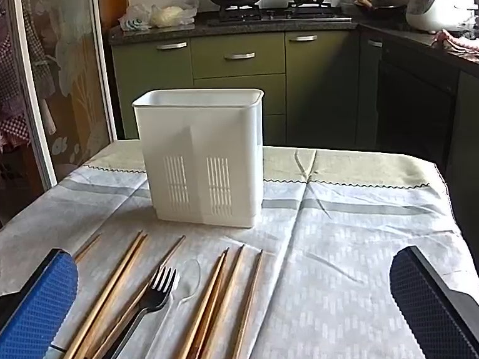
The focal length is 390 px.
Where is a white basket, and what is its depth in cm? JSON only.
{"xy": [202, 138], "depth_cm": 42.1}
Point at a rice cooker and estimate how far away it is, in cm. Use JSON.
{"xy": [435, 8], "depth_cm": 138.0}
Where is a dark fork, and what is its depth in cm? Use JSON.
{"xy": [154, 298], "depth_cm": 35.7}
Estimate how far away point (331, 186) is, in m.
0.537
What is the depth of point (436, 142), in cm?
121.3
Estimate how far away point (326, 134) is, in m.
2.082
